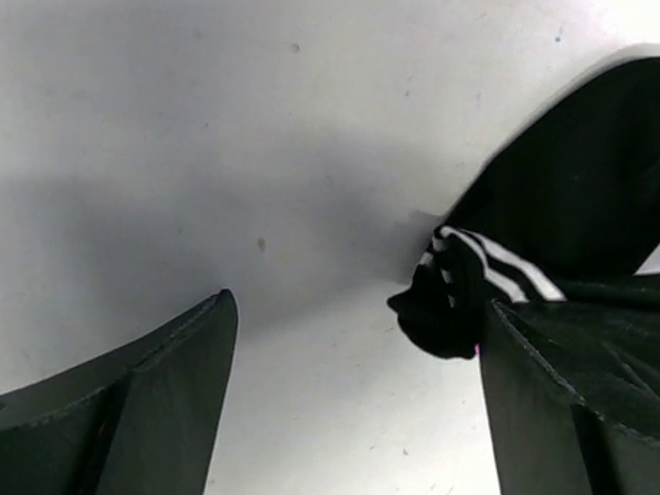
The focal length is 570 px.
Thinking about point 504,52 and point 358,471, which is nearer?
point 504,52

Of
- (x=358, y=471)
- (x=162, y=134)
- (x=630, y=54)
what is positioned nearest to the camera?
(x=162, y=134)

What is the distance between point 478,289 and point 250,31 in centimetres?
9.7

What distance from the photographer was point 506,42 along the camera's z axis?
15.6cm

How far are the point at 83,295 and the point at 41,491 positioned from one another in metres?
0.077

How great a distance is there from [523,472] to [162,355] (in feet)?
0.226

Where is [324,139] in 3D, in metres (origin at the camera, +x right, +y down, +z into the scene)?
(-0.001, -0.028, 0.146)

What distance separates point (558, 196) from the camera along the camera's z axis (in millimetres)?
190

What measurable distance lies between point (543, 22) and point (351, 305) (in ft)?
0.336

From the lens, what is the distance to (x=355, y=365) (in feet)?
0.637

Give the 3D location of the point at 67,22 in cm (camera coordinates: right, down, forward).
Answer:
(-4.9, -4.3, 11.0)

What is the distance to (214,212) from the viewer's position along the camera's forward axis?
14.3 cm

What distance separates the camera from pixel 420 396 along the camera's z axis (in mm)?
219

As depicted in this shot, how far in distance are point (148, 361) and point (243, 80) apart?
0.216ft

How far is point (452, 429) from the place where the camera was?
0.242 metres

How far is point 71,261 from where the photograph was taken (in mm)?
134

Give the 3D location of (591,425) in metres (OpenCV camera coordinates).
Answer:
(0.033, 0.023, 0.070)

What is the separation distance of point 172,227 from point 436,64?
8.1cm

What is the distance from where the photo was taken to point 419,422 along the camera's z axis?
22.7cm

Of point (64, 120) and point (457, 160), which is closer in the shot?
point (64, 120)

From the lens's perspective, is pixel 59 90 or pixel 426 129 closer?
pixel 59 90

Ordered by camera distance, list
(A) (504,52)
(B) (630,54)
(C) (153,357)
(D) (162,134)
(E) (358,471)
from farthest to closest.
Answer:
(E) (358,471) → (B) (630,54) → (A) (504,52) → (D) (162,134) → (C) (153,357)

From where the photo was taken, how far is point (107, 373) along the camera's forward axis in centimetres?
9.5
